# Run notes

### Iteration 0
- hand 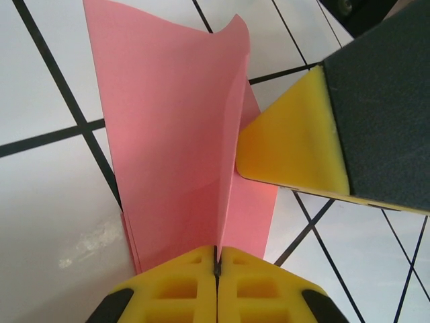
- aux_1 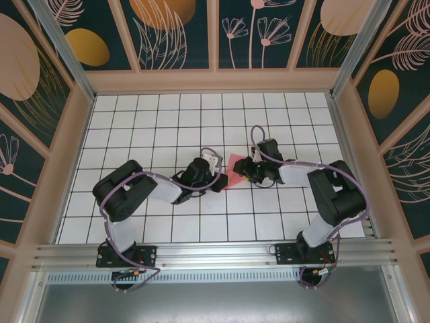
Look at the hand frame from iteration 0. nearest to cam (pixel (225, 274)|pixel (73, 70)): pixel (225, 274)
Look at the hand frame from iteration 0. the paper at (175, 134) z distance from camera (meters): 0.128

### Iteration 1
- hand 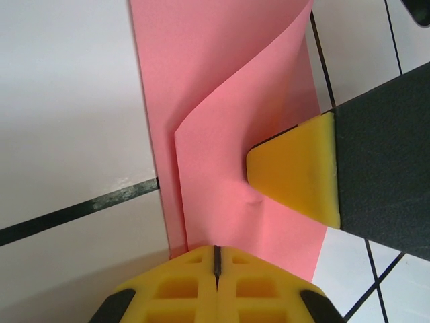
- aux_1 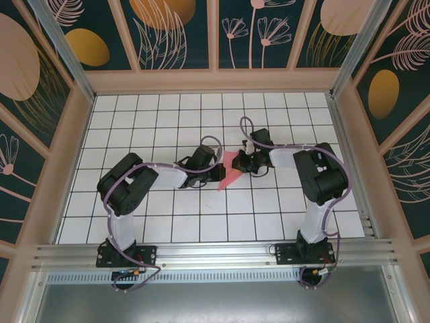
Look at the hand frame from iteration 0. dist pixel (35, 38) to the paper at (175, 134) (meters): 0.067
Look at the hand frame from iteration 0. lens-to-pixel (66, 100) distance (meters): 0.104
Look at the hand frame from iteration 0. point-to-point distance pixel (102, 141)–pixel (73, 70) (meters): 0.032
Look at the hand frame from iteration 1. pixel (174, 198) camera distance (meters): 0.093
